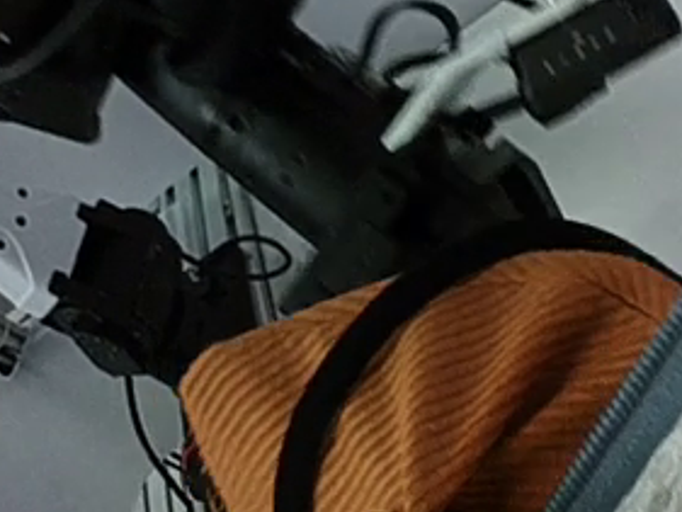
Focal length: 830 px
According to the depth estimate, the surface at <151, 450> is 57.3 centimeters from the camera.
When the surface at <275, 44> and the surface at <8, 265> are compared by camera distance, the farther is the surface at <8, 265>.
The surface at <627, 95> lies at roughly 49.5 centimeters from the camera.
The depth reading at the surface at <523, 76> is 24.0 centimeters.
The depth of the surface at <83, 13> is 25.7 centimeters.
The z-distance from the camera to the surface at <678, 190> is 43.8 centimeters.
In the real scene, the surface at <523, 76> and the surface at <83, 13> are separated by 14.3 centimeters, point to point.
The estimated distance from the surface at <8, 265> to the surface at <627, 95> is 38.6 centimeters.
